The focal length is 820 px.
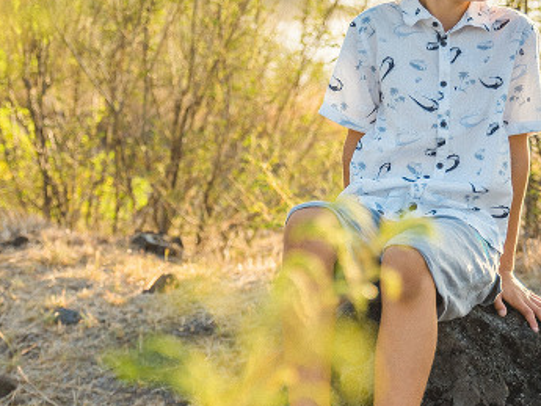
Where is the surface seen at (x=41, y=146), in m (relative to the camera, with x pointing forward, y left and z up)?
(6.60, 1.88, 0.46)

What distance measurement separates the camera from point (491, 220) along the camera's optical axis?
251 cm

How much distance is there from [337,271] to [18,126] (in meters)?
5.04

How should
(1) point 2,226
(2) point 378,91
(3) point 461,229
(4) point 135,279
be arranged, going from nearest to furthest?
(3) point 461,229 < (2) point 378,91 < (4) point 135,279 < (1) point 2,226

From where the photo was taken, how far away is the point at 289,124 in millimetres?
7083

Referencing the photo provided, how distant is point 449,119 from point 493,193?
10.6 inches

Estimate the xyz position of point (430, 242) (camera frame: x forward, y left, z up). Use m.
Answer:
(2.08, -0.40, -0.10)

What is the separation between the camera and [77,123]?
6734mm

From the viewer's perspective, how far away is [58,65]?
6.60 metres

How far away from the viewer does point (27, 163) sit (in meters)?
6.81

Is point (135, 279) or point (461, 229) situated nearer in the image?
point (461, 229)

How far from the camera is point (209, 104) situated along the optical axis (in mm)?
6767

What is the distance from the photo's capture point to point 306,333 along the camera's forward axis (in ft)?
3.58

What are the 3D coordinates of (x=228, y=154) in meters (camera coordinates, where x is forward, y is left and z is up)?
(6.84, 0.36, 0.41)

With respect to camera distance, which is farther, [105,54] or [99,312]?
[105,54]

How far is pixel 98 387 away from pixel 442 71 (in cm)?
205

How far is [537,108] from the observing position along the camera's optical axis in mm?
2682

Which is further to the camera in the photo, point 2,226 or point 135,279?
point 2,226

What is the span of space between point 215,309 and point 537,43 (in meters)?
1.95

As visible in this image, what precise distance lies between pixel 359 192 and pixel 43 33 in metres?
4.09

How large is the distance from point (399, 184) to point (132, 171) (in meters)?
4.50

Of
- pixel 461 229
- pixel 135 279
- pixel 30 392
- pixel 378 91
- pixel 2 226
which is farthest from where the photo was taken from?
pixel 2 226

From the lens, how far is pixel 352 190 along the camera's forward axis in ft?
8.78
